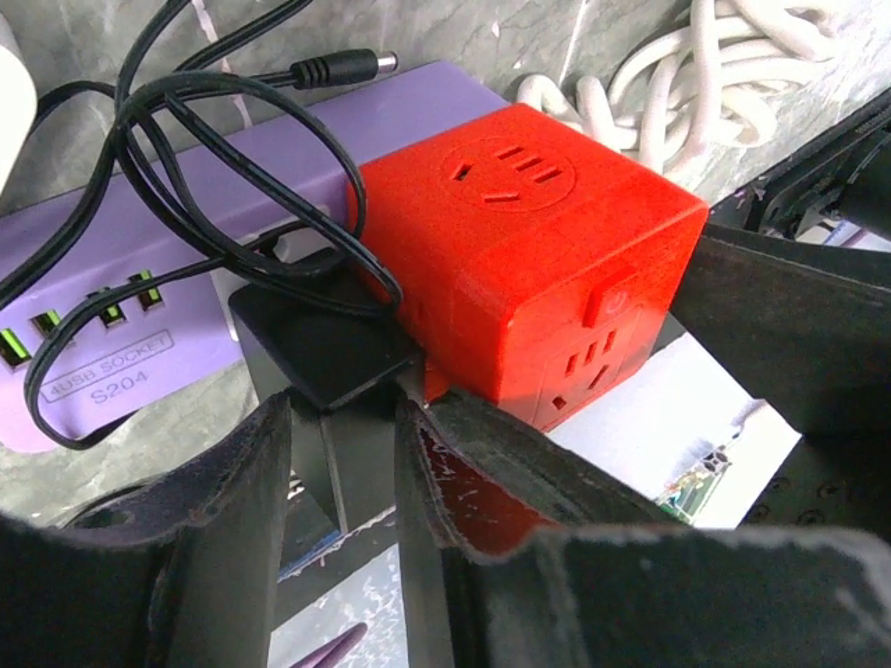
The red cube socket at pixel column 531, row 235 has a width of 8 cm.
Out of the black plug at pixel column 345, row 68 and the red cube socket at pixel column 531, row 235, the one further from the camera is the black plug.
